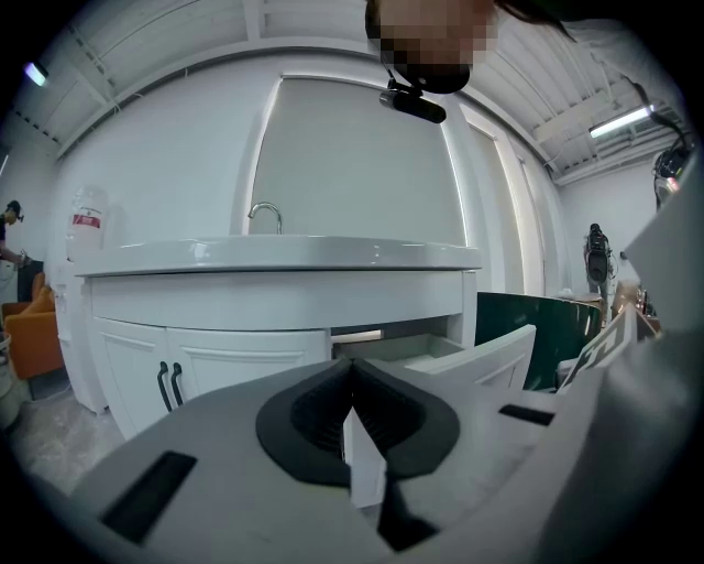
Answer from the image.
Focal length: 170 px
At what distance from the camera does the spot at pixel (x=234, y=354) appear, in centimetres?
The depth of the spot at pixel (x=234, y=354) is 22.3 cm.
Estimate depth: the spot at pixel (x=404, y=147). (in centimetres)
Looking through the camera, the spot at pixel (x=404, y=147) is about 103.0 cm away.
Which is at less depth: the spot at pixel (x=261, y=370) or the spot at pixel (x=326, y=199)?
Measured from the camera, the closer of the spot at pixel (x=261, y=370) and the spot at pixel (x=326, y=199) is the spot at pixel (x=261, y=370).
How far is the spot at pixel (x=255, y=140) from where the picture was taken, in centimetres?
The camera depth at the spot at pixel (x=255, y=140) is 75.1 cm.
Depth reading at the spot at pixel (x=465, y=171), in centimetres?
The camera depth at the spot at pixel (x=465, y=171) is 104.5 cm.
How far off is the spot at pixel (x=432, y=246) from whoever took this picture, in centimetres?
As far as I can tell, the spot at pixel (x=432, y=246) is 29.2 cm from the camera.
